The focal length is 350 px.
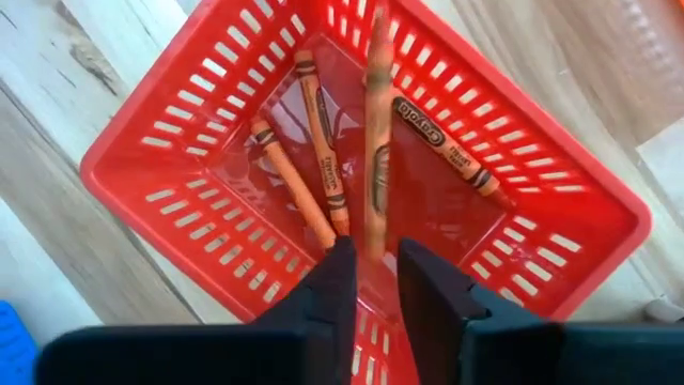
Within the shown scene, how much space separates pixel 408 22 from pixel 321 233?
0.309 feet

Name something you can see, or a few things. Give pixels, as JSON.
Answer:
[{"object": "reddish crayon", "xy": [373, 139]}]

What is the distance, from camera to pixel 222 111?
0.482 feet

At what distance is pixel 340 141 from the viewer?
0.16 meters

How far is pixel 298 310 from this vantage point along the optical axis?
61 mm

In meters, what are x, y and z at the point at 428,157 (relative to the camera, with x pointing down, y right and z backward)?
(-0.016, 0.037, -0.161)

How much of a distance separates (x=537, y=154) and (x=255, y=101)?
11.7cm

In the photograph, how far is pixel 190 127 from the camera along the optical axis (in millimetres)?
137

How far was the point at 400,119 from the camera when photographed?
160 millimetres

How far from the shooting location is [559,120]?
159 mm

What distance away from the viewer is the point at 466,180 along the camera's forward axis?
160 millimetres

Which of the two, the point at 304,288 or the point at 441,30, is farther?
the point at 441,30

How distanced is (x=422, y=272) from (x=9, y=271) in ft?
0.71

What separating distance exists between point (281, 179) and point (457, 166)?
0.08m

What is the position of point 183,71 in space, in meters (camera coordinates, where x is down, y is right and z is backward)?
(-0.040, -0.055, -0.114)

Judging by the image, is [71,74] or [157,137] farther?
[71,74]

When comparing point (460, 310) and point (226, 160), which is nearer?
point (460, 310)

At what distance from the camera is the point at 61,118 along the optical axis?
168 mm
